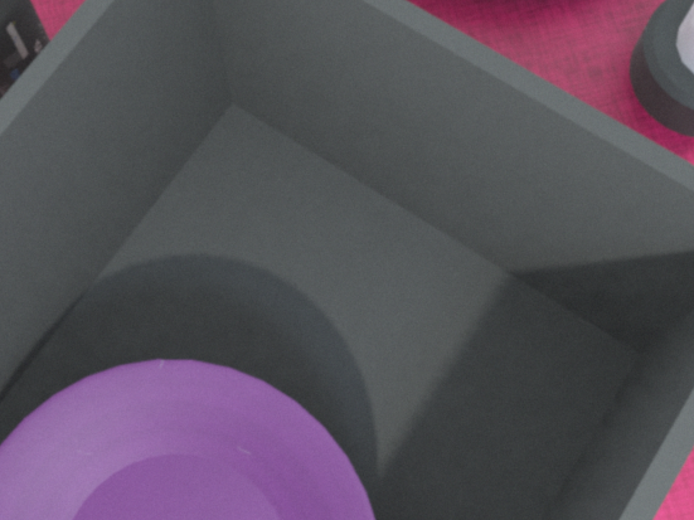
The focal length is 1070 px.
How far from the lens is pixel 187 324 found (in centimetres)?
52.1

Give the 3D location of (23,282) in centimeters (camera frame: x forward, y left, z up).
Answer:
(45.4, 13.9, -1.0)

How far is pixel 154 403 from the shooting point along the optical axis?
44.8cm

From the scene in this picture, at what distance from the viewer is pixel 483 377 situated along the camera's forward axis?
0.516 meters

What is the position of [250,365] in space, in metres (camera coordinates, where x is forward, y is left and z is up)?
(0.515, 0.047, -0.051)

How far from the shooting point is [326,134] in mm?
518

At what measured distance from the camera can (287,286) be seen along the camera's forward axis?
1.733 feet

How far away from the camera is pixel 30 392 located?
509 mm

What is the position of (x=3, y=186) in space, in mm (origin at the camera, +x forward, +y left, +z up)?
(392, 127, 27)

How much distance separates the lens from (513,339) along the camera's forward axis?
20.54 inches

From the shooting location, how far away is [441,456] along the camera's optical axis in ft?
1.651

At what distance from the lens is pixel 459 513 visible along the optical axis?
1.625ft

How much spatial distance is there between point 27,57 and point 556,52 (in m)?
0.275
